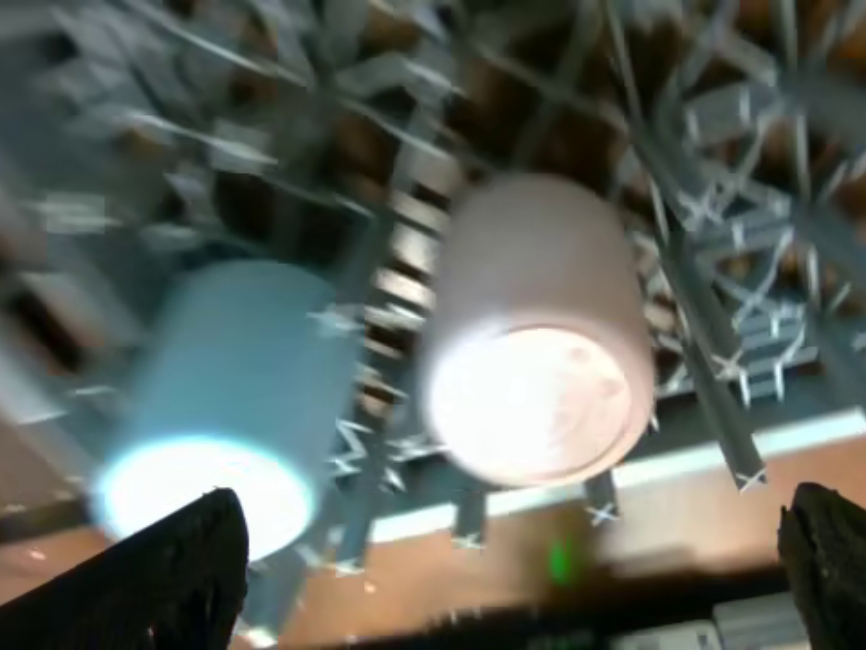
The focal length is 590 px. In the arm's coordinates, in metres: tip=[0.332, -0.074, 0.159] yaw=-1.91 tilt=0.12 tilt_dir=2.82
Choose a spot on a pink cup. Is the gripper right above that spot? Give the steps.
Pink cup: pixel (527, 343)
Where the gripper would land: (503, 362)
Gap right in the image ≈ 0.006 m
Gap up in the image ≈ 0.005 m
Image right, in the arm's axes = (cos(yaw), sin(yaw)) = (cos(-1.91), sin(-1.91)) = (-0.333, -0.943)
Image up, in the arm's axes = (-sin(yaw), cos(yaw)) = (0.943, -0.333)
Move = gap right × image right + gap up × image up = 0.006 × (-0.333, -0.943) + 0.005 × (0.943, -0.333) = (0.003, -0.007) m
New position = tip + move = (0.332, -0.074) + (0.003, -0.007) = (0.335, -0.081) m
Distance to move = √(0.003² + (-0.007)²) = 0.008 m
Lined up (within 0.02 m)? 0.008 < 0.02, so yes
